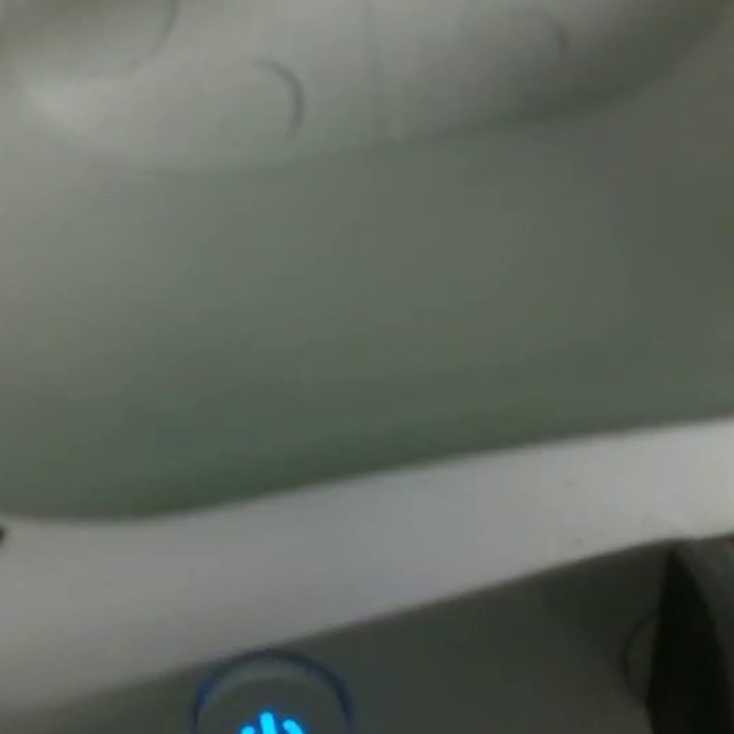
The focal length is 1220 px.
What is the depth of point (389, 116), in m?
0.106
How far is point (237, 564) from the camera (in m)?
0.118
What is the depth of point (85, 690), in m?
0.123
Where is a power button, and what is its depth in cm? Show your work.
Pixel: (268, 718)
Edges: (195, 725), (349, 725)
Span in pixels = 349 − 195 = 154 px
True span ≈ 1.6 cm
Depth = focal length × true span ÷ span in pixels = 1220 × 1.6 ÷ 154 = 12.7 cm
